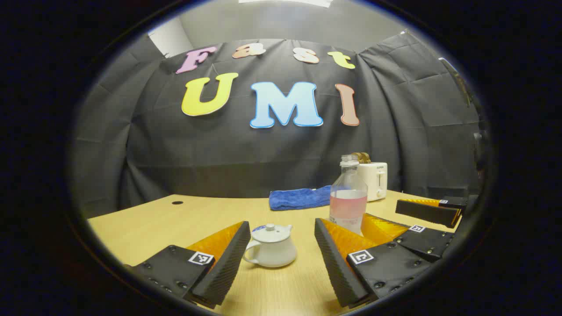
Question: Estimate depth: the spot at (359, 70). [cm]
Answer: 72.8 centimeters

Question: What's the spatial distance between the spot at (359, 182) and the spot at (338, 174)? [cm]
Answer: 51.7 centimeters

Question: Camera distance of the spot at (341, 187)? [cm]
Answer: 20.9 centimeters

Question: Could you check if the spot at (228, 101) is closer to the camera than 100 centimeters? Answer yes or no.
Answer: yes

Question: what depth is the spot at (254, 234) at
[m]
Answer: 0.180 meters

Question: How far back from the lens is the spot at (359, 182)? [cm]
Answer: 20.6 centimeters

